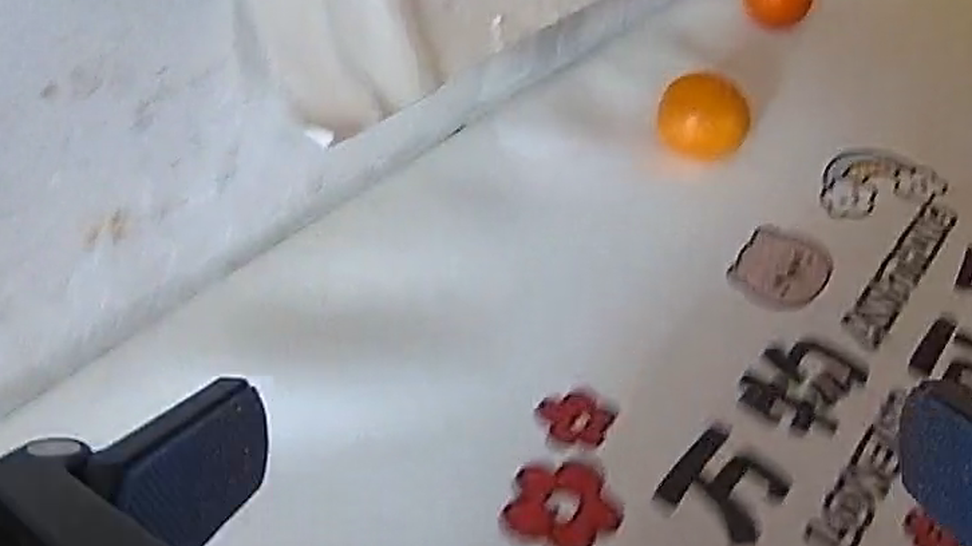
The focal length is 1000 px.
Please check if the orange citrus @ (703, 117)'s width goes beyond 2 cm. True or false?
True
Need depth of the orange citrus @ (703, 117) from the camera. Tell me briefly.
Along the camera's viewing axis, the orange citrus @ (703, 117) is 37 cm out.
